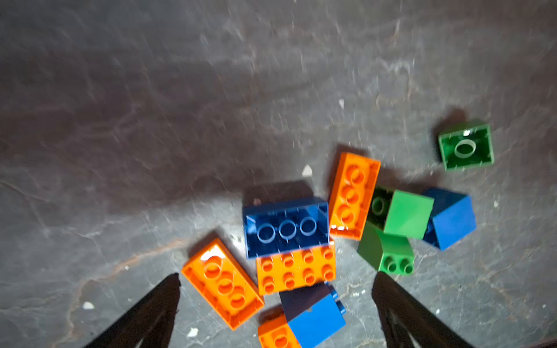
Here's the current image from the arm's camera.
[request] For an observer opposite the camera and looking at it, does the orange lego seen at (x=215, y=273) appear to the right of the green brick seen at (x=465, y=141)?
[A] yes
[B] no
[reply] A
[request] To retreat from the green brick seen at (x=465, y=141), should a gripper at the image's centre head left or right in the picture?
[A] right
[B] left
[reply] B
